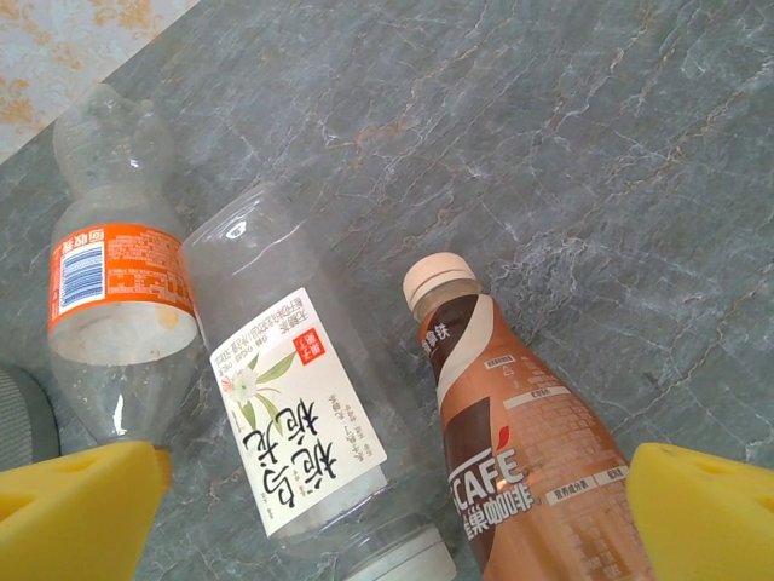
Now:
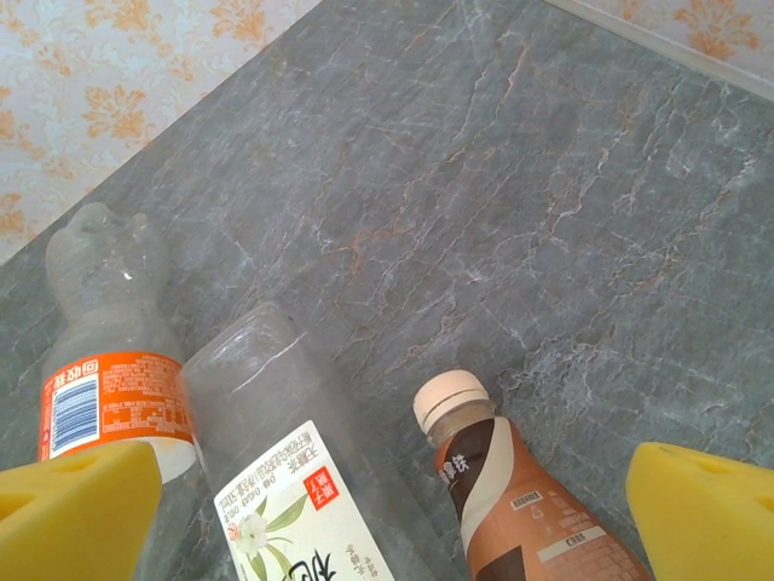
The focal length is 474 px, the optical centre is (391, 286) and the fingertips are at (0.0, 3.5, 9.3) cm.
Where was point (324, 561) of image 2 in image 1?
[308, 408]
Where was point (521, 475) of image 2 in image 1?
[497, 342]
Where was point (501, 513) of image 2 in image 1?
[475, 371]
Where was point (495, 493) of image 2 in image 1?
[471, 355]
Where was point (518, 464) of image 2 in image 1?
[495, 333]
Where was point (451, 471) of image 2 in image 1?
[433, 339]
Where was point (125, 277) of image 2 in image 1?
[131, 157]
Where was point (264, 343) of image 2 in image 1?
[263, 224]
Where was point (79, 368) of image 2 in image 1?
[85, 236]
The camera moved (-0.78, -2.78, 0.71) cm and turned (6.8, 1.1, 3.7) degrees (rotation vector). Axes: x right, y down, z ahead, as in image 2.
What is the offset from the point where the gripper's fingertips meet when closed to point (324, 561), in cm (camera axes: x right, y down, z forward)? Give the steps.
Same point in image 1: (308, 408)
Lens distortion: small
With the camera's turn undone = (308, 408) rotated by (-6.8, -1.1, -3.7) degrees = (305, 476)
Parallax in y = 476 - 561 = -85 px
Pixels from centre = 476 - 286 = 190 px
Depth = (focal length * move down - pixels from centre * move ahead) / parallax = (474 * (-2.78) - 190 * 0.71) / (-85) = (-1317.72 - 134.9) / (-85) = -1452.62 / (-85) = 17.1 cm
Right of the camera = (x - centre x) * depth / focal length = (324 - 391) * 17.1 / 474 = -2.4 cm
Down from the camera = (y - centre y) * depth / focal length = (561 - 286) * 17.1 / 474 = 9.9 cm
From the fingertips = (right, down, depth) - fingertips = (-2.4, 9.9, 17.1) - (0.0, 3.5, 9.3) = (-2.4, 6.4, 7.8) cm
Would closing now pinch that exact spot? no
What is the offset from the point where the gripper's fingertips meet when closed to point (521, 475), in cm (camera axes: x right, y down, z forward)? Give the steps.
Same point in image 1: (497, 342)
Lens distortion: small
With the camera's turn undone = (497, 342) rotated by (-6.8, -1.1, -3.7) degrees = (495, 393)
Parallax in y = 393 - 475 = -82 px
Pixels from centre = 393 - 286 = 107 px
Depth = (focal length * move down - pixels from centre * move ahead) / parallax = (474 * (-2.78) - 107 * 0.71) / (-82) = (-1317.72 - 75.97) / (-82) = -1393.69 / (-82) = 17.0 cm
Right of the camera = (x - centre x) * depth / focal length = (521 - 391) * 17.0 / 474 = 4.7 cm
Down from the camera = (y - centre y) * depth / focal length = (475 - 286) * 17.0 / 474 = 6.8 cm
From the fingertips = (right, down, depth) - fingertips = (4.7, 6.8, 17.0) - (0.0, 3.5, 9.3) = (4.7, 3.3, 7.7) cm
Would closing now pinch that exact spot? no
